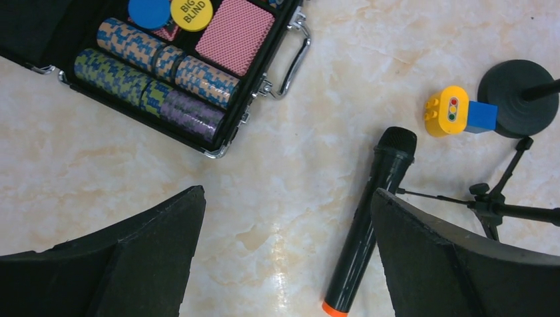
(1) Compute the depth of the spot at (x=471, y=22) in camera coordinates.
Solution: 40.3 cm.
(2) What's the distance to the spot at (x=268, y=168) from the camera position?
Solution: 37.3 cm.
(3) What is the distance between the spot at (x=426, y=42) and the spot at (x=429, y=58), measured point to point?
Solution: 2.3 cm.
(4) Am I right that the spot at (x=429, y=58) is closer to the camera than the spot at (x=168, y=212), or not? Yes or no?
Solution: No.
(5) How far off is the spot at (x=426, y=42) from whoever took this picture?
Solution: 39.7 cm.
(6) Report the depth value at the spot at (x=73, y=152).
Solution: 35.9 cm.
